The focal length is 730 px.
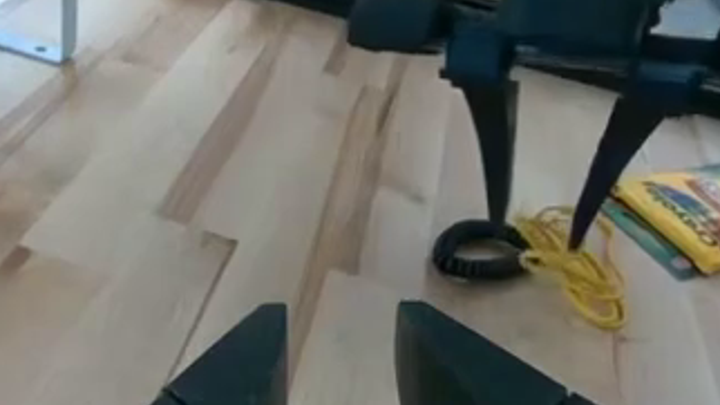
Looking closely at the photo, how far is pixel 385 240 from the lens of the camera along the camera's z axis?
35.9cm

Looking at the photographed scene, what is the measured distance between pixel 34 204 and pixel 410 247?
0.588ft

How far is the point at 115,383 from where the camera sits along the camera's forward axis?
25.6 cm

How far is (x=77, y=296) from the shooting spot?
0.929 feet

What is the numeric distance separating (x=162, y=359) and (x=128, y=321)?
0.023 metres

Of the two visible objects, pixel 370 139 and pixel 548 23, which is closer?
pixel 548 23

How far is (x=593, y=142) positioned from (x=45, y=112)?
342mm

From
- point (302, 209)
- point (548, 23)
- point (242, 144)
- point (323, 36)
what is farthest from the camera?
point (323, 36)

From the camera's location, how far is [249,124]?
0.413 m

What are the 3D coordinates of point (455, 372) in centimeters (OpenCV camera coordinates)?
(1.0, 1.9, 8.3)

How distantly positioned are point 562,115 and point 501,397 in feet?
1.507

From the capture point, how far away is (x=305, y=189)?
1.240 feet

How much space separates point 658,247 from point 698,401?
0.105m

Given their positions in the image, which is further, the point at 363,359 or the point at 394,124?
the point at 394,124

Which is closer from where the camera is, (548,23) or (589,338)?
(548,23)

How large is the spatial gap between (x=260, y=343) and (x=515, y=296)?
10.85 inches

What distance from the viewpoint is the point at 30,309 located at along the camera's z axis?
0.272 m

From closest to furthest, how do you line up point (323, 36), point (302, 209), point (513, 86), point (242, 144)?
point (513, 86) < point (302, 209) < point (242, 144) < point (323, 36)

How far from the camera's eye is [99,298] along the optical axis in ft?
0.935

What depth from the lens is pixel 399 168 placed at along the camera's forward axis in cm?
41.2

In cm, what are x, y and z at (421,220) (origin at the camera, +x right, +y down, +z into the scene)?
(3.0, 0.9, 38.0)

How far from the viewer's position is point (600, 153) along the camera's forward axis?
310 millimetres

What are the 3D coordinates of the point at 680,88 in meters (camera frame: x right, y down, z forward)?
(0.120, -0.043, 0.287)
